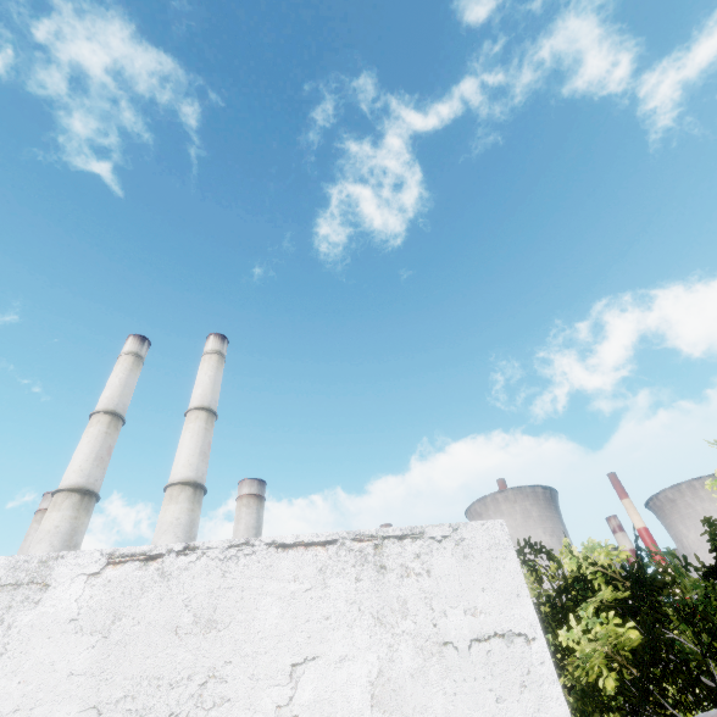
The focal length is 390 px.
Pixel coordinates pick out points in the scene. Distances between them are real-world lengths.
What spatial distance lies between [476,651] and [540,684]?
0.87 metres

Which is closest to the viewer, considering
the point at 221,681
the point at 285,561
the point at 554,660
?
the point at 221,681

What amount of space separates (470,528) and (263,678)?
362 centimetres

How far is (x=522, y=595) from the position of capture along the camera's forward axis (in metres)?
5.77

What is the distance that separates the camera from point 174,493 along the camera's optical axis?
25537 mm

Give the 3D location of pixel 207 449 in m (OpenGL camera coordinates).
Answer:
(-11.10, -6.93, -28.78)

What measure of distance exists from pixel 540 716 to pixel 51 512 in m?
29.3

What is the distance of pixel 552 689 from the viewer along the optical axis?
198 inches

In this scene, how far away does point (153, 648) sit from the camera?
200 inches

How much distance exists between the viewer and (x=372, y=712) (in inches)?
188

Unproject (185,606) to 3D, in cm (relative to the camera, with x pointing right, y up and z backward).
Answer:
(-241, -351, -542)

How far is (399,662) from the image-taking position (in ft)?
16.8

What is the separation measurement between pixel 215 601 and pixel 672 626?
44.9 feet

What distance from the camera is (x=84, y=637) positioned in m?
5.12

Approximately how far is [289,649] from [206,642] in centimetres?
111

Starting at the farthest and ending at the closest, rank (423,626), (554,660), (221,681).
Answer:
(554,660) > (423,626) > (221,681)

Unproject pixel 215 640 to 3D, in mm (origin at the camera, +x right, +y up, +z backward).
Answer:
(-1912, -3812, -5175)

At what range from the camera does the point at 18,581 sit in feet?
18.1

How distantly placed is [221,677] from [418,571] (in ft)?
9.71

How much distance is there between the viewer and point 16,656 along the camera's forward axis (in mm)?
4942

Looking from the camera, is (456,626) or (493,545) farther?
(493,545)

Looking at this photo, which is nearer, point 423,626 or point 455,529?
point 423,626

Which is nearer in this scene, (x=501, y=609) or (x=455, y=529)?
(x=501, y=609)
